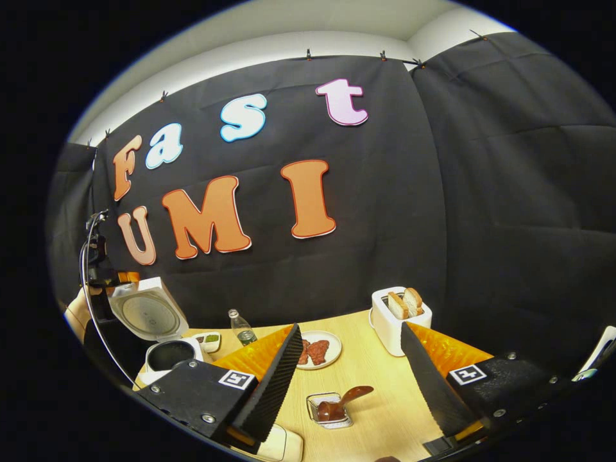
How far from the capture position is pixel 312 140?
674 millimetres

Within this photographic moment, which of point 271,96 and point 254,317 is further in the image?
point 254,317

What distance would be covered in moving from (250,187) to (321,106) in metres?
0.44

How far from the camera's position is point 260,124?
2.159 ft

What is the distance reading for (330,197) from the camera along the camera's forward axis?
716mm

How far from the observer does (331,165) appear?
69.3cm

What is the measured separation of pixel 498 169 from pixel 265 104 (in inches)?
34.63

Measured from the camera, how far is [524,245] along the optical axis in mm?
358

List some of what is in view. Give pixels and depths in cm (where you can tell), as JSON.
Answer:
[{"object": "plate", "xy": [334, 350], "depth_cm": 52.7}, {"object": "small wire holder", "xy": [326, 409]}, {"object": "table", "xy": [370, 378], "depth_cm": 37.8}]

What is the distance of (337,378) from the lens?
410 mm

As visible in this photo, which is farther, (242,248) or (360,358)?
(242,248)

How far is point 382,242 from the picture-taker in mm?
747

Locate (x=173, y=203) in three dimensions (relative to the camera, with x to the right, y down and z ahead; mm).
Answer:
(-563, -129, 707)

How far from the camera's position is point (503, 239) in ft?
1.45

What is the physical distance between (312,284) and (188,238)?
55.1 centimetres

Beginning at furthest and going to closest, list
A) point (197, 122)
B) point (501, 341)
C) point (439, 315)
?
point (439, 315) > point (197, 122) > point (501, 341)

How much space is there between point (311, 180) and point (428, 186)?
46.9cm

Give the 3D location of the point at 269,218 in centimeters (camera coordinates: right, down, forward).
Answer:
(-14.1, -5.1, 73.0)
